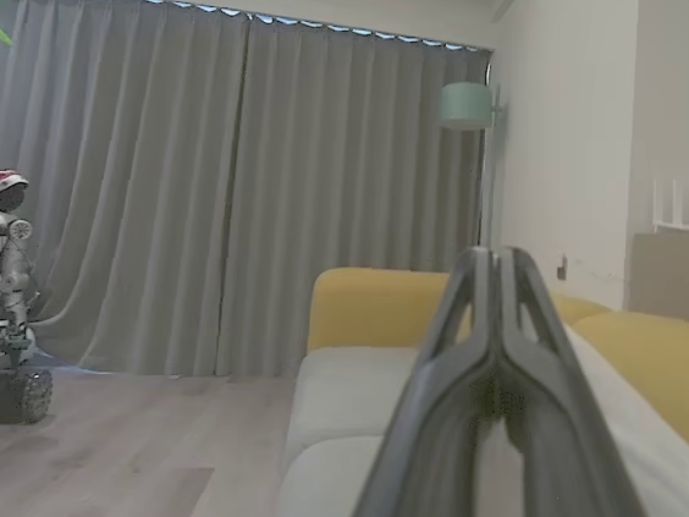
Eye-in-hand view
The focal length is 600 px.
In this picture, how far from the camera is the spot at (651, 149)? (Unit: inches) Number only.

63.2

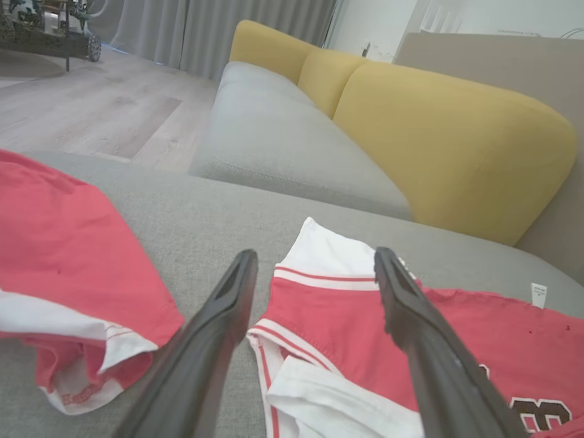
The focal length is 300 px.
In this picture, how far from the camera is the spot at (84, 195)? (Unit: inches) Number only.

11.5

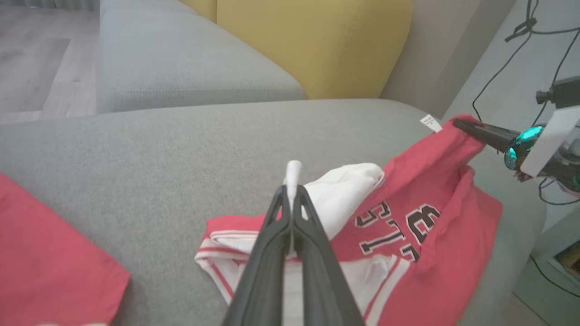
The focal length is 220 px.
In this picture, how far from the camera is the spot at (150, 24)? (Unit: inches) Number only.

31.7

